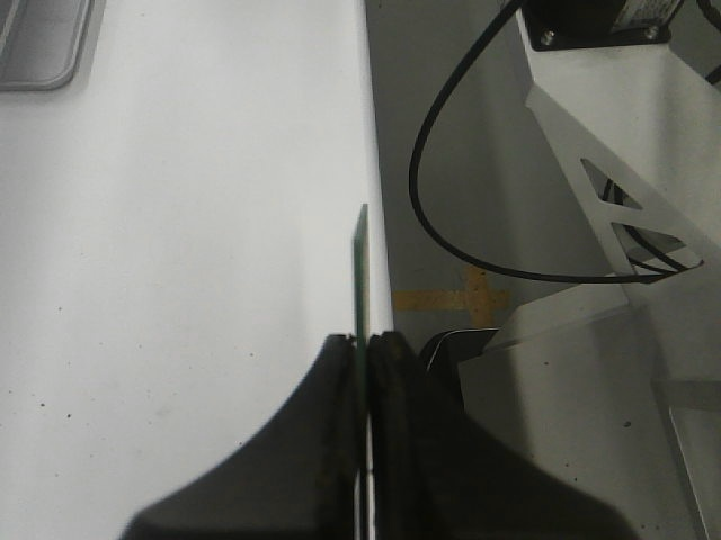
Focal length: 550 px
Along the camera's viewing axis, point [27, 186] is 12.3 inches out.
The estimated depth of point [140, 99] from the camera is 13.5 inches.
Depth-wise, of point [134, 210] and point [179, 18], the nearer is point [134, 210].
